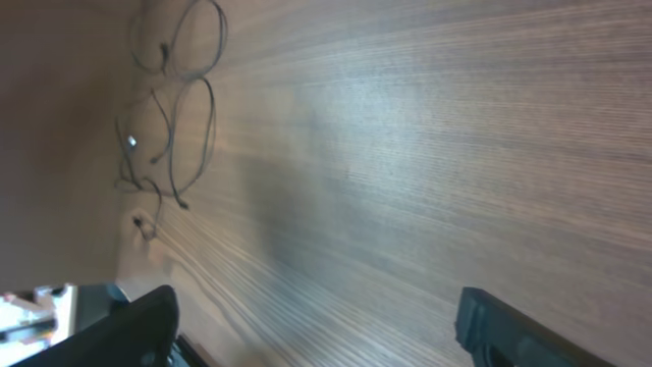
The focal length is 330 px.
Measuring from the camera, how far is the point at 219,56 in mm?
543

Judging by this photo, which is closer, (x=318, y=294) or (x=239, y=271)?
(x=318, y=294)

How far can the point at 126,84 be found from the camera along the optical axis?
2.675 ft

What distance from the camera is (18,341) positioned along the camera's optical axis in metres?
1.75

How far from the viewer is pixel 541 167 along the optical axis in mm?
233

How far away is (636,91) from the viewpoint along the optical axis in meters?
0.20

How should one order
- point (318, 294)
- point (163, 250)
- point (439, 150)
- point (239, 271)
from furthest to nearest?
point (163, 250) → point (239, 271) → point (318, 294) → point (439, 150)

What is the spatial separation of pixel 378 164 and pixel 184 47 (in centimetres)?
50.7

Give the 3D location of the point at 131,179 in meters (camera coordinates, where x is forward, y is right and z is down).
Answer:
(0.810, -0.470, -0.007)

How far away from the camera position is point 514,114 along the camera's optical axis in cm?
24.6

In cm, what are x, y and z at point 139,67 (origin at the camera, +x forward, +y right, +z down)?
(80.2, -44.9, -28.1)

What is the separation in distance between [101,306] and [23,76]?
1855 mm

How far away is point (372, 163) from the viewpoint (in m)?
0.33

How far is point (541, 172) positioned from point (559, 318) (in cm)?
10.0

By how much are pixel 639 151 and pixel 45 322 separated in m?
2.47

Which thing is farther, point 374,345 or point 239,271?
point 239,271

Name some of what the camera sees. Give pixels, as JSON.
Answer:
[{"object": "cables", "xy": [212, 107]}]

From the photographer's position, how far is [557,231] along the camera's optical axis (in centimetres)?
22.6
